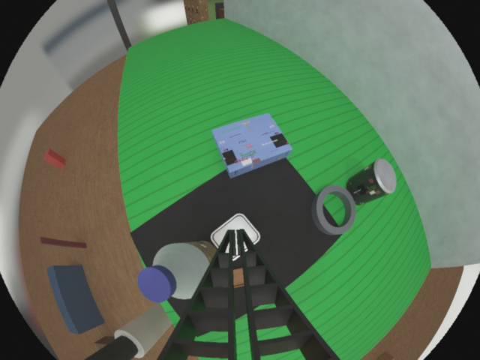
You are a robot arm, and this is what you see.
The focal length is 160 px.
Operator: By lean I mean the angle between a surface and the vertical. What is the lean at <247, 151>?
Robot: 90 deg
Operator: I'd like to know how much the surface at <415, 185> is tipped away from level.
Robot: 90 deg
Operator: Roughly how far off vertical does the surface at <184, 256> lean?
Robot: 28 deg
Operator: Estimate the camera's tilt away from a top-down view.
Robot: 20 deg
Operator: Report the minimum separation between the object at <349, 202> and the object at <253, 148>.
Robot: 10.4cm
